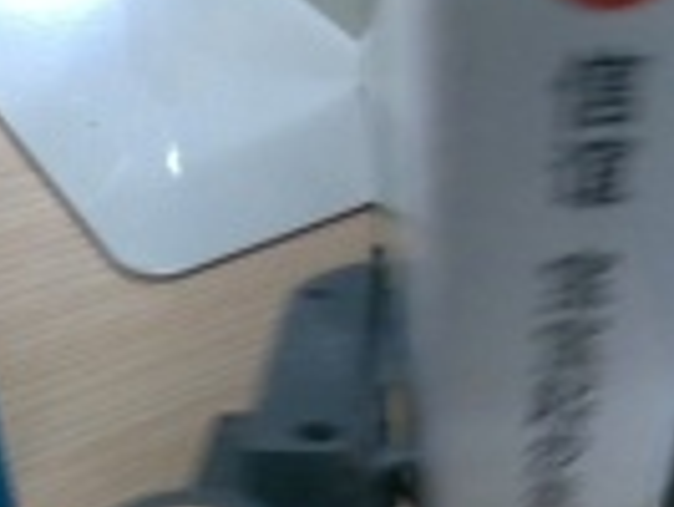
* **pixel (220, 387) observed depth:** 18.4cm.
* **camera depth of pixel (296, 266):** 21.0cm.
* **pixel (119, 433) camera range:** 17.6cm.
